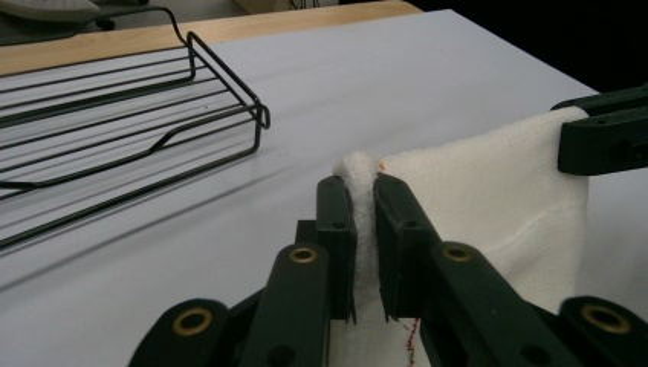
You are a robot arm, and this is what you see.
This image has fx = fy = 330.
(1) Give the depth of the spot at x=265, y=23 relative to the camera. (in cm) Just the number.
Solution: 43.8
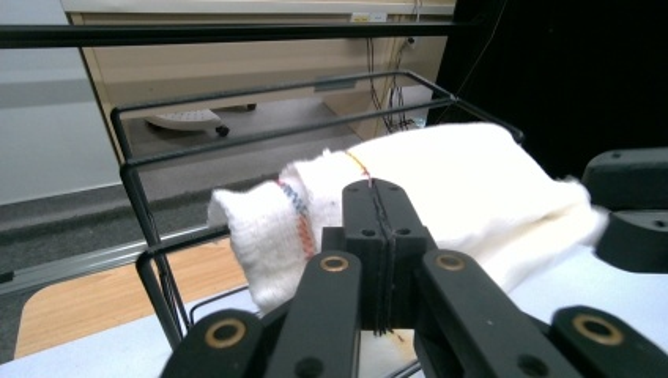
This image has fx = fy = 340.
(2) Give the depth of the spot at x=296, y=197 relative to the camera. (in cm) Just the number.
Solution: 10.7
